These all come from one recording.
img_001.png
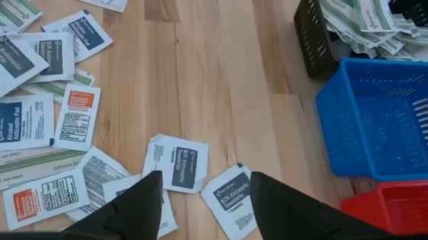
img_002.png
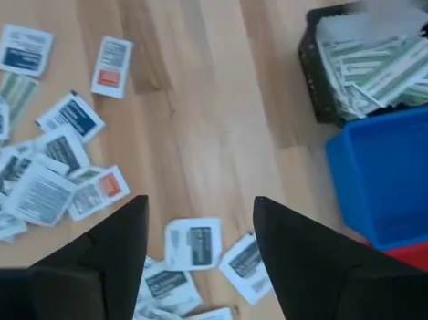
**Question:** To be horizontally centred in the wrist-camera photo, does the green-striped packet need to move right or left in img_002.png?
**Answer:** left

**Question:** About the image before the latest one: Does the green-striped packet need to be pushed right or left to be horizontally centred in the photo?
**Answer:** right

